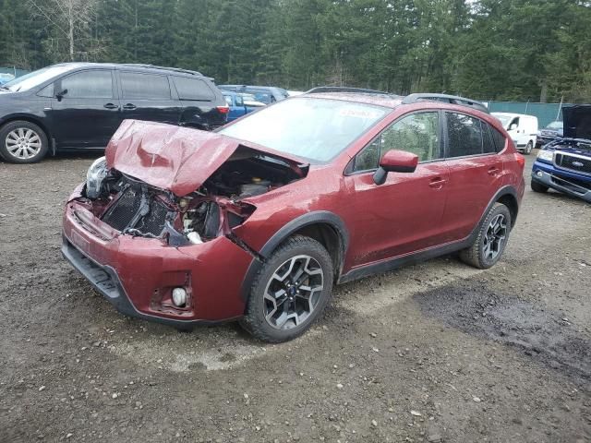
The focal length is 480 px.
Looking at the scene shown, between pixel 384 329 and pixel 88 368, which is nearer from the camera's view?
pixel 88 368

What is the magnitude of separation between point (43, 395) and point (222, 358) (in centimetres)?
101

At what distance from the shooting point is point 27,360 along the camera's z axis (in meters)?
2.88

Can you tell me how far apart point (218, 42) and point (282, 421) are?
2302 inches

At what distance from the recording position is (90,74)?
8.34m

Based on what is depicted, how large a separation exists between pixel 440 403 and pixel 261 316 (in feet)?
3.95

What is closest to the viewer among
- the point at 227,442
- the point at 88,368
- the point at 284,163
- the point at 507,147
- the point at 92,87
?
the point at 227,442

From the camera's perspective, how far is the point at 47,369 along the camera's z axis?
2.80 metres

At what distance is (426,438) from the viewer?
8.41 feet

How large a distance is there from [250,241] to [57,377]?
1340 mm

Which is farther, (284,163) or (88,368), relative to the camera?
(284,163)

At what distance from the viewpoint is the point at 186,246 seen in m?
2.81

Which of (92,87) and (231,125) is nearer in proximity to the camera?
(231,125)

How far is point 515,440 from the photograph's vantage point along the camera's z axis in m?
2.61

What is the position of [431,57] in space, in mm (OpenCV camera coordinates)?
(13232, -15924, 46812)

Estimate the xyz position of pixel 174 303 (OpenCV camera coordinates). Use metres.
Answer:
(-0.72, 0.49, 2.89)

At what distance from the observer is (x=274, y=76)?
56.5 m

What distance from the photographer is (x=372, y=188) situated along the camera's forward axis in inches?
141

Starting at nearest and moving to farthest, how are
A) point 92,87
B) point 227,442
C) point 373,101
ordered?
point 227,442
point 373,101
point 92,87

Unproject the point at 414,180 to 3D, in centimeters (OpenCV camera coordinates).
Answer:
(96, -33, 391)

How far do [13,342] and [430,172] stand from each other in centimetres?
332

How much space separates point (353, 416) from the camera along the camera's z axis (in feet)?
8.74

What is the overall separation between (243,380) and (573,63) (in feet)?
138
